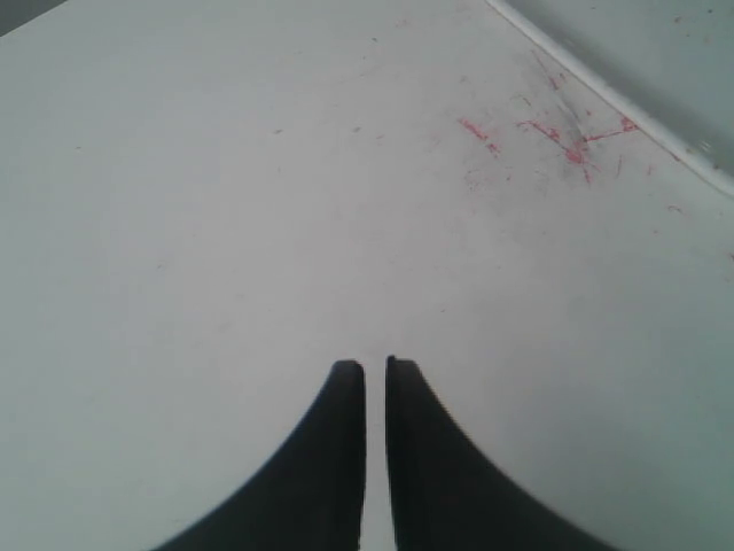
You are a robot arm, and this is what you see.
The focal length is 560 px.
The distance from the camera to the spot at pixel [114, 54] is 477 millimeters.
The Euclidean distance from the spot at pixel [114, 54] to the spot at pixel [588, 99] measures 377 millimeters.
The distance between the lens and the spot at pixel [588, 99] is 368 millimeters.
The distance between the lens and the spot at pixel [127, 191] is 399 millimeters.
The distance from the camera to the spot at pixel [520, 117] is 370 millimeters.
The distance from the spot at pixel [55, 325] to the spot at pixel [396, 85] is 275 millimeters.
